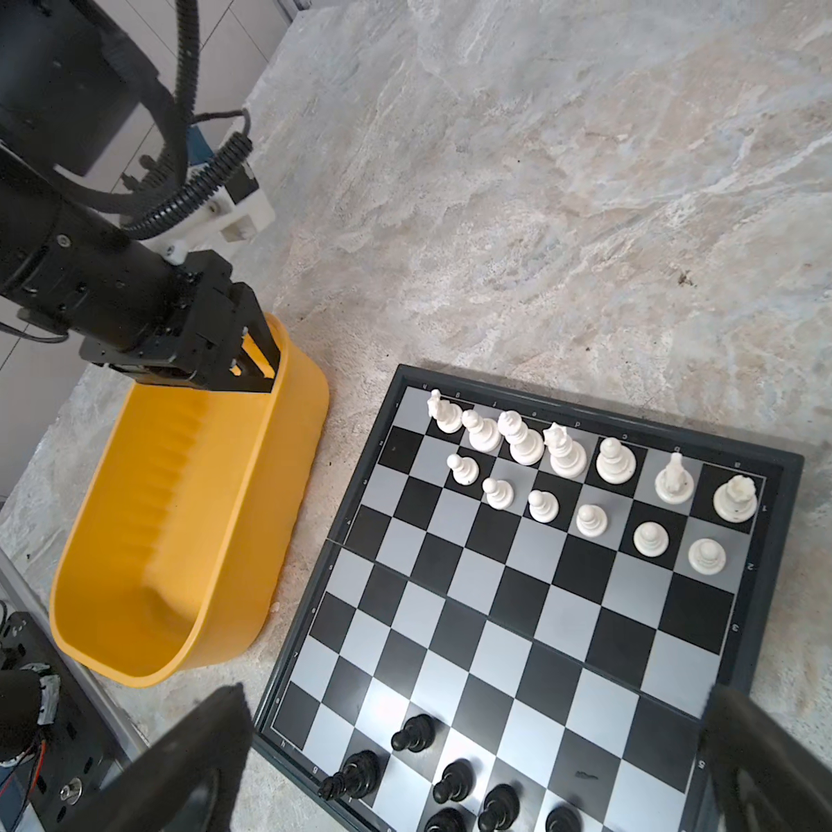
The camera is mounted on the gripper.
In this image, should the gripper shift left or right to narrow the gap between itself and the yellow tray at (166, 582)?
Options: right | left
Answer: left
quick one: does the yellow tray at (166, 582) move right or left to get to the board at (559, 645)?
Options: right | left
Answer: right
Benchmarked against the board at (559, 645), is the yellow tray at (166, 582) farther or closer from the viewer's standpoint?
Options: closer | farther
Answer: farther
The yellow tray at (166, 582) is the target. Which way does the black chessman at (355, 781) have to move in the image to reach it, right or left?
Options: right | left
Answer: left
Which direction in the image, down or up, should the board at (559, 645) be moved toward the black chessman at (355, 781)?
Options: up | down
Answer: down
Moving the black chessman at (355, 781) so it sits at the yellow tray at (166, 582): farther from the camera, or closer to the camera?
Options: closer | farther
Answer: farther
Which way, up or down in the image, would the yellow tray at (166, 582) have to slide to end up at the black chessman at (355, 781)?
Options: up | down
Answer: down
